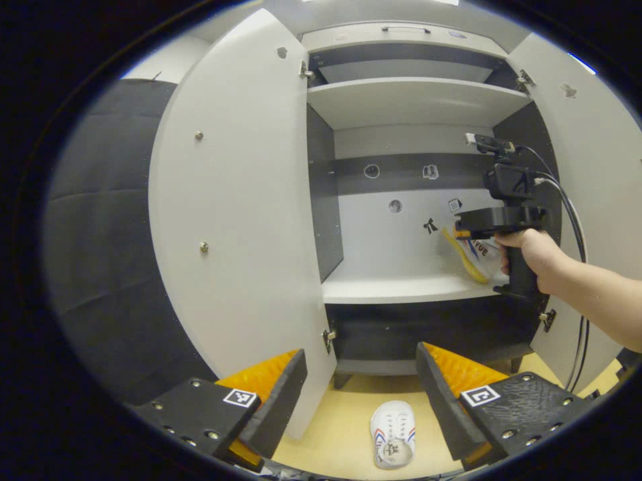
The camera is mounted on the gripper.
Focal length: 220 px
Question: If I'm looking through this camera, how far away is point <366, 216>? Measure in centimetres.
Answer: 56.2 cm

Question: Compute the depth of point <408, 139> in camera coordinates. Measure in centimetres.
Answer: 46.8 cm

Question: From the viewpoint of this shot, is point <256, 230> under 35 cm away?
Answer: yes

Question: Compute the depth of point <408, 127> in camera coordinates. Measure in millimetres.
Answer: 458 mm

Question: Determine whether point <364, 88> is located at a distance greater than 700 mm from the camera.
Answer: no

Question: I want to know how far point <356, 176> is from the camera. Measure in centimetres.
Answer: 53.9 cm

